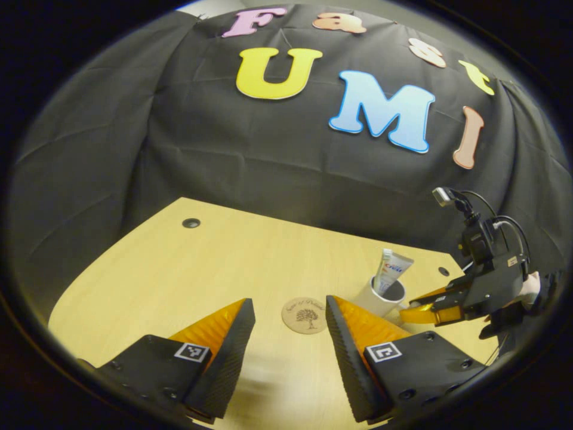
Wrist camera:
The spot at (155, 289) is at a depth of 32.6 cm.
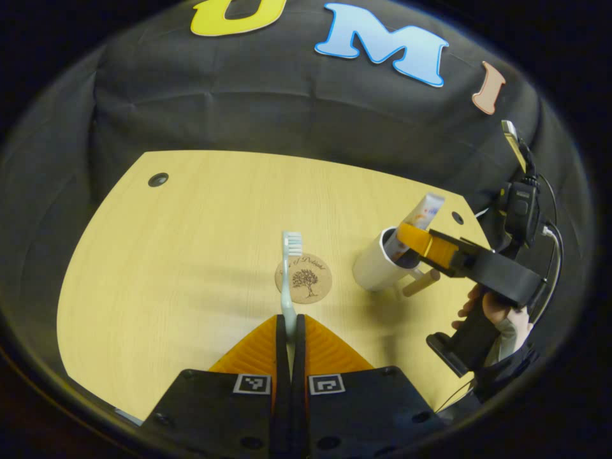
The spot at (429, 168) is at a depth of 69.2 cm.
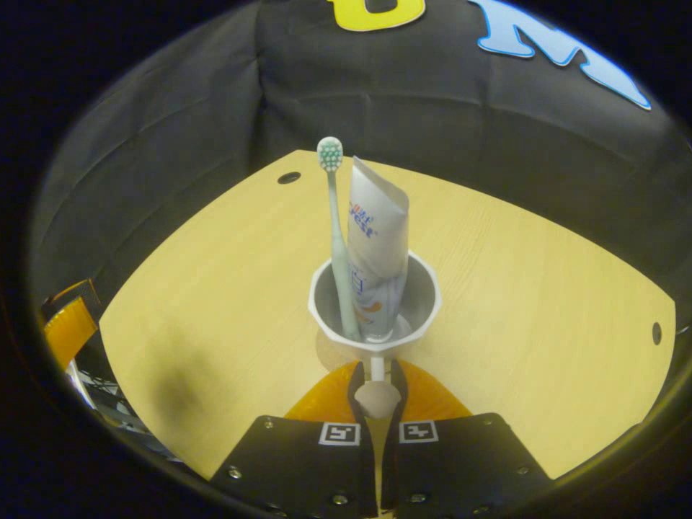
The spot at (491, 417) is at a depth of 5.6 cm.
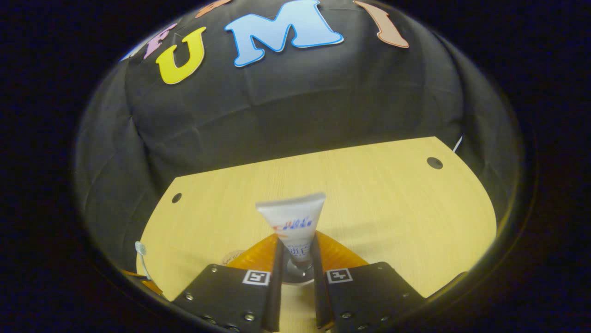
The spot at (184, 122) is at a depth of 45.1 cm.
